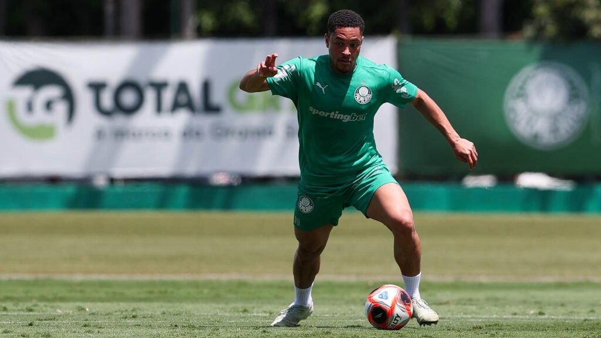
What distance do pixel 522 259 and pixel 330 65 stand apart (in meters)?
18.5

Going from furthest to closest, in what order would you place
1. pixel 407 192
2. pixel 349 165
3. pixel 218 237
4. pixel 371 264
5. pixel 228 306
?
pixel 407 192, pixel 218 237, pixel 371 264, pixel 228 306, pixel 349 165

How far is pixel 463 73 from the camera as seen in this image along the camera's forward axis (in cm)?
5416

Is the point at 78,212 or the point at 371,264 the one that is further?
the point at 78,212

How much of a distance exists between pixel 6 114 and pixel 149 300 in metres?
31.6

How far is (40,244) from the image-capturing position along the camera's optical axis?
126 ft

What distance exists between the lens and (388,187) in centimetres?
1627

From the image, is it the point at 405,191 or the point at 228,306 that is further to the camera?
the point at 405,191

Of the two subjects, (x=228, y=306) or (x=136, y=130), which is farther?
(x=136, y=130)

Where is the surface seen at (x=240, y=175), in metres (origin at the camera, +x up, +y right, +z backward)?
(-0.15, -1.49, -54.16)

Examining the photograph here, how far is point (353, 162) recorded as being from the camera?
16391 millimetres

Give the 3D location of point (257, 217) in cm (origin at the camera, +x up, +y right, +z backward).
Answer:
(-114, -101, -5053)

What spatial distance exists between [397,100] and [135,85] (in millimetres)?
37974

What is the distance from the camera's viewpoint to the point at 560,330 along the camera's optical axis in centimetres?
1595

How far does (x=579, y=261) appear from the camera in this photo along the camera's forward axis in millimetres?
33875

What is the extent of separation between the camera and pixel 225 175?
203ft

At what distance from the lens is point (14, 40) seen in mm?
56062

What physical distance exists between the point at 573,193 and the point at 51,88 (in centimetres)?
1331

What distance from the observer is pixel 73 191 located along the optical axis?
55.0m

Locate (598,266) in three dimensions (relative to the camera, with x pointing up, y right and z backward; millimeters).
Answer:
(-1471, 4493, -32562)

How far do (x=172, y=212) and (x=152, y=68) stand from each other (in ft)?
12.1

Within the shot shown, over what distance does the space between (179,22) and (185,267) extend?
34918 mm

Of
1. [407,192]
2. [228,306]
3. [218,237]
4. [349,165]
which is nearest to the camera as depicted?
[349,165]
